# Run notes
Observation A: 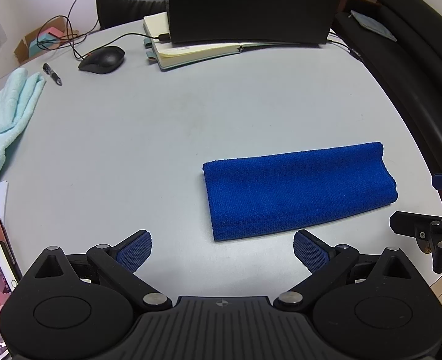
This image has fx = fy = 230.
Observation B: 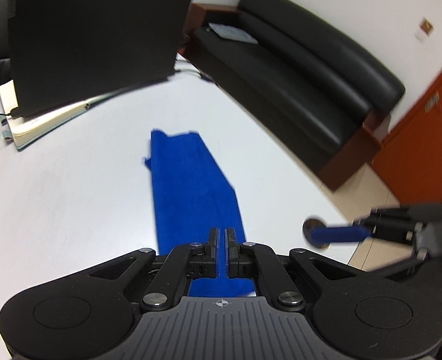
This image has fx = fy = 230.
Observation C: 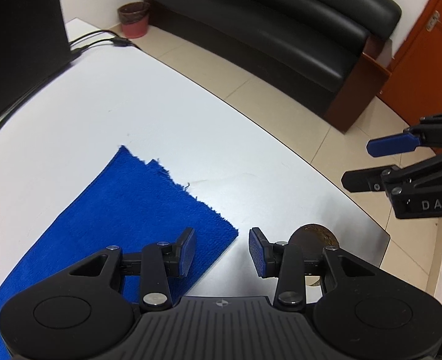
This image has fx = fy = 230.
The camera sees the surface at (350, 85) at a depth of 1013 mm.
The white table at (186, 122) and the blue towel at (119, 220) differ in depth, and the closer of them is the blue towel.
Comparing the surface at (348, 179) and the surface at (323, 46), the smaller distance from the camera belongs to the surface at (348, 179).
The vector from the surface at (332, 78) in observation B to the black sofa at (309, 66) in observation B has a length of 206 mm.
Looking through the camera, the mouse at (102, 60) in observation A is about 334 mm away.
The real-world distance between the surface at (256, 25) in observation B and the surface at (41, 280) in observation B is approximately 2181 mm.
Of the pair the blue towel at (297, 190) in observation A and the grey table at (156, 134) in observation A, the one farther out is the grey table.
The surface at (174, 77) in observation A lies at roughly 338 mm from the camera.
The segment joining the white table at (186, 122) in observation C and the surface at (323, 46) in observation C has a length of 1295 mm.
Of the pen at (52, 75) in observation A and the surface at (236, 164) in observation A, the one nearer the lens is the surface at (236, 164) in observation A.
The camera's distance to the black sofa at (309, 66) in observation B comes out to 1554 mm.
